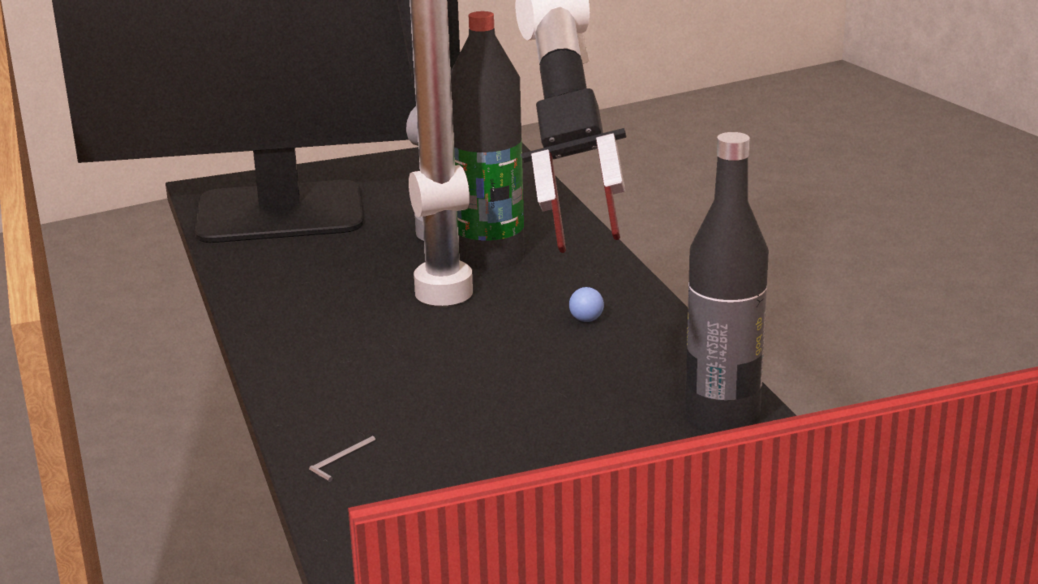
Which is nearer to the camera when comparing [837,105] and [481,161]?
[481,161]

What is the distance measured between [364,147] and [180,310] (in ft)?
3.758

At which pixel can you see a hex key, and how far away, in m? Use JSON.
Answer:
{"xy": [337, 457], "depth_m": 1.498}

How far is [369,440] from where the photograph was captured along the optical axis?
152.4 centimetres

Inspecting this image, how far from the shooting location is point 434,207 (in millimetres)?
1747

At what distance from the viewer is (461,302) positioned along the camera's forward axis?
5.916 ft

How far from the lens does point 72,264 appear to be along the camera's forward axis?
4211 millimetres

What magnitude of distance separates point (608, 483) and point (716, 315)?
49.6cm

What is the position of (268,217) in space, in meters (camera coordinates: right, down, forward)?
(-0.334, -0.099, 2.031)

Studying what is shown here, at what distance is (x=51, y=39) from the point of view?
428.8 centimetres

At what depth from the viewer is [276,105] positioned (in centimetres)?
199.9

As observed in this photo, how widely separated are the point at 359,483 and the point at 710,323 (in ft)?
1.219

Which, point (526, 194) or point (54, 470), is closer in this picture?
point (54, 470)

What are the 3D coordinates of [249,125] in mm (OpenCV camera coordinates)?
(-355, -219, 2006)

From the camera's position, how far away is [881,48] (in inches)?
216.67

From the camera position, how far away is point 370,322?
1.768 meters

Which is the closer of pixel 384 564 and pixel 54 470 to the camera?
pixel 384 564

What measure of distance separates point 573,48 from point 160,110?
755 millimetres
